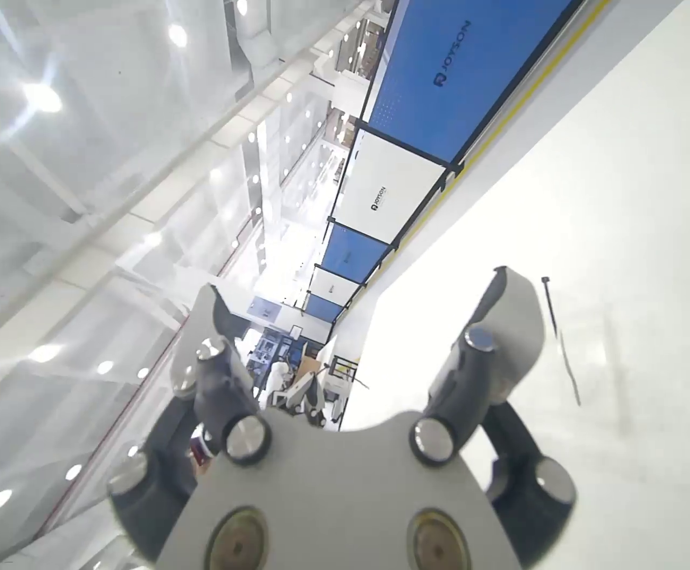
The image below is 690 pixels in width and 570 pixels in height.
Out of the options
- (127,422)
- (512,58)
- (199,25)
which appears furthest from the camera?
(127,422)

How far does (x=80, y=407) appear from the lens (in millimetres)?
3744

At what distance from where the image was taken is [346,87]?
5.351 meters

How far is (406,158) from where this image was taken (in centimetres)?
242.7

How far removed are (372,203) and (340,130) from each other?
347.4 centimetres

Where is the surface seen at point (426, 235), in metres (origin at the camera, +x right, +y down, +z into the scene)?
(0.798, -0.373, 2.527)

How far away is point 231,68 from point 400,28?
344.1 cm

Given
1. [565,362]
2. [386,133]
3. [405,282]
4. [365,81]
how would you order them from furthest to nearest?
1. [365,81]
2. [386,133]
3. [405,282]
4. [565,362]

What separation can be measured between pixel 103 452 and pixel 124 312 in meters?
2.703

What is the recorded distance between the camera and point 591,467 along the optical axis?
6.45 inches

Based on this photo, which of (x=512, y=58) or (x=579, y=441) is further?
(x=512, y=58)

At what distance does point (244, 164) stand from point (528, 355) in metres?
5.558

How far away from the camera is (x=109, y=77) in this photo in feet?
8.291

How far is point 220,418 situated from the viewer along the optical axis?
0.206ft

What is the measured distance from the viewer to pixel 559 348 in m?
0.218

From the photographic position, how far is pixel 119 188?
10.182 ft

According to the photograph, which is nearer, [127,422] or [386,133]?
[386,133]

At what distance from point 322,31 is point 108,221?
5.396 meters

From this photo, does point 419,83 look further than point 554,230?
Yes

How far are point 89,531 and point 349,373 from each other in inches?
216.95

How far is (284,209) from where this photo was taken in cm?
576.9

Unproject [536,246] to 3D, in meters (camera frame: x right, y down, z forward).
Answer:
(0.221, -0.029, 0.289)

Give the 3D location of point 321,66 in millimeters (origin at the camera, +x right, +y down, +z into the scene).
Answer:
(-582, -4192, 4942)
